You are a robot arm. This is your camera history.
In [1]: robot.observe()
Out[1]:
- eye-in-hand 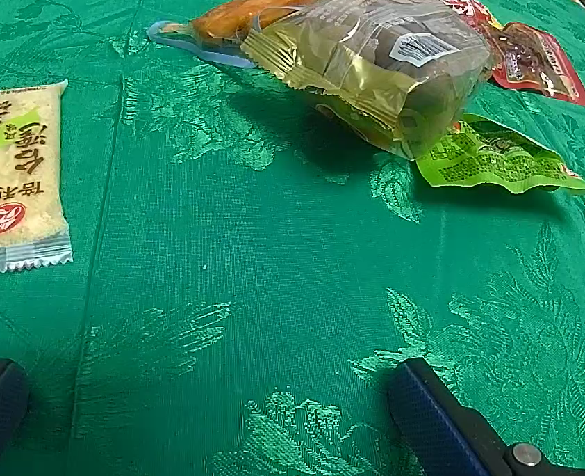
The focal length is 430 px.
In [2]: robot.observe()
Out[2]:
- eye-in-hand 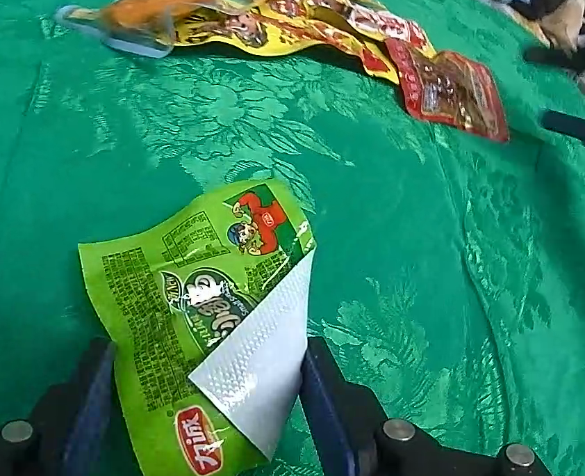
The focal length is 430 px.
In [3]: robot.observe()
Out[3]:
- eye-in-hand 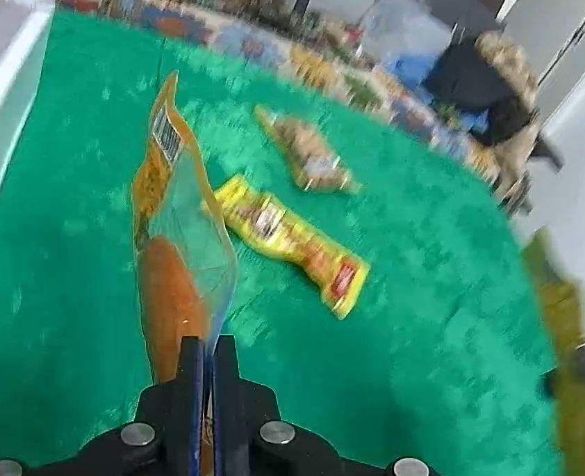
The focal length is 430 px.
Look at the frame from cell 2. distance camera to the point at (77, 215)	14.8 centimeters.
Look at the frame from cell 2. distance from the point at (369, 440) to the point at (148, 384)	6.0 centimeters.
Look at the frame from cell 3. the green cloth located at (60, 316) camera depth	24.5 centimeters.
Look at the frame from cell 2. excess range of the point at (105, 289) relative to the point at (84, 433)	5.0 centimeters.
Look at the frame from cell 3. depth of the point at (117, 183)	34.2 centimeters.
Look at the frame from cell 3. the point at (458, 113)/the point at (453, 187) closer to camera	The point at (453, 187).
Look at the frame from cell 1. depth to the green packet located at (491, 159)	16.3 centimeters.
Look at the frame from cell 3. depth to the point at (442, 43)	140.5 centimeters.
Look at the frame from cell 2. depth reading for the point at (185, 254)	12.5 centimeters.
